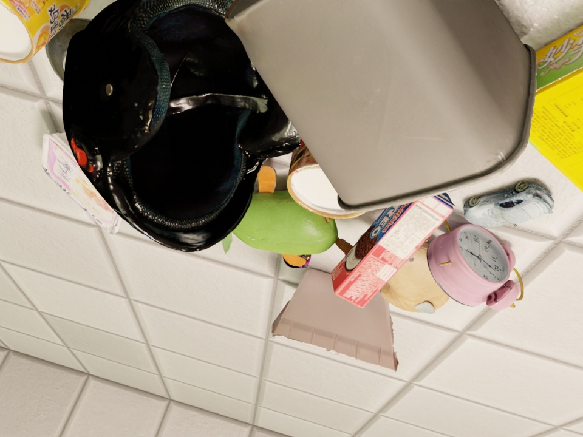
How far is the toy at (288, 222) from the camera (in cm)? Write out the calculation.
Edges: (253, 197), (338, 243)
Physical size ≈ 15.4 cm
Size in pixels = √((338 − 253)² + (243 − 197)²) = 97 px
Focal length ≈ 560 px
Depth = focal length × physical size ÷ size in pixels = 560 × 15.4 ÷ 97 = 88.9 cm
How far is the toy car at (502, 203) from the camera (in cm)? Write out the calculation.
Edges: (466, 219), (549, 192)
Physical size ≈ 11.9 cm
Size in pixels = √((549 − 466)² + (219 − 192)²) = 87 px
Depth = focal length × physical size ÷ size in pixels = 560 × 11.9 ÷ 87 = 76.6 cm
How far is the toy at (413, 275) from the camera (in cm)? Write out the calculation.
Edges: (429, 244), (381, 295)
Physical size ≈ 11.3 cm
Size in pixels = √((429 − 381)² + (295 − 244)²) = 70 px
Depth = focal length × physical size ÷ size in pixels = 560 × 11.3 ÷ 70 = 90.4 cm
